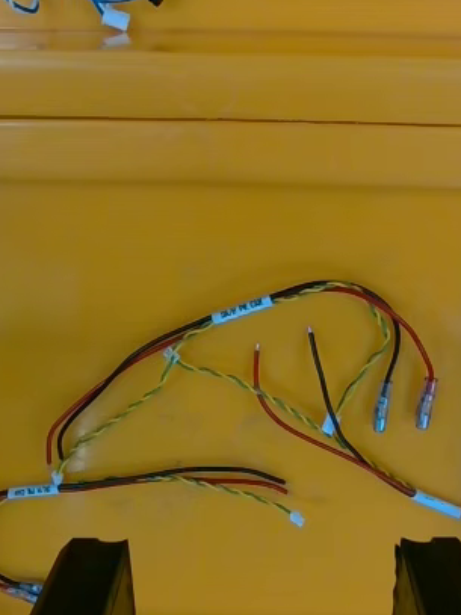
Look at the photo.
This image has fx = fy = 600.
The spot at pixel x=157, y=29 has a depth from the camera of 189 mm.
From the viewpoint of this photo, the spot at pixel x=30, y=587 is 298 mm away.
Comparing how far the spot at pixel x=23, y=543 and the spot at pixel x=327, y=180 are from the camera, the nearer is the spot at pixel x=327, y=180.
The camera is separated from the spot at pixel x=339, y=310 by 226 mm.
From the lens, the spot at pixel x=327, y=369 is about 237 mm away.
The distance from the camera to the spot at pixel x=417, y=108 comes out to 134 mm.
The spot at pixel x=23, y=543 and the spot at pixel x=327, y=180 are 236 mm apart.
